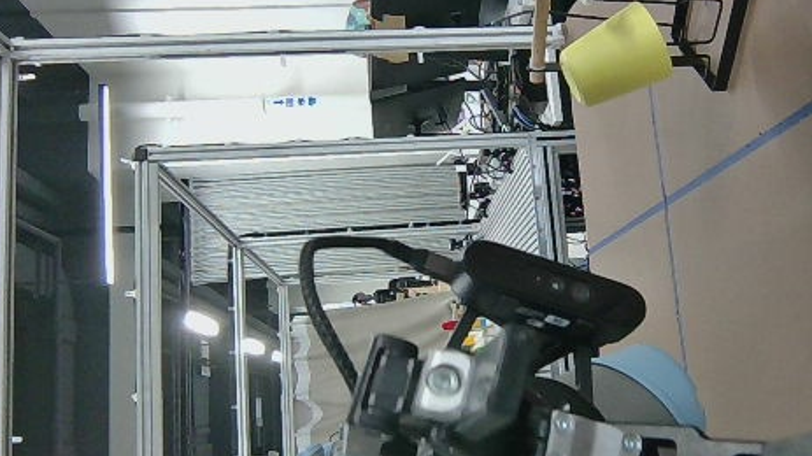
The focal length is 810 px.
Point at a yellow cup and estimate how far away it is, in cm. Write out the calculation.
Pixel: (619, 57)
Edges: (566, 81), (660, 34)
Size in pixels = √((660 - 566)² + (81 - 34)²) = 105 px
Physical size ≈ 9.2 cm
Depth = focal length · physical size / size in pixels = 810 · 9.2 / 105 = 71.0 cm
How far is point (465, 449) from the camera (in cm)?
31.1
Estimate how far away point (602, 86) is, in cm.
73.5
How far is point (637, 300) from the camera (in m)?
0.330
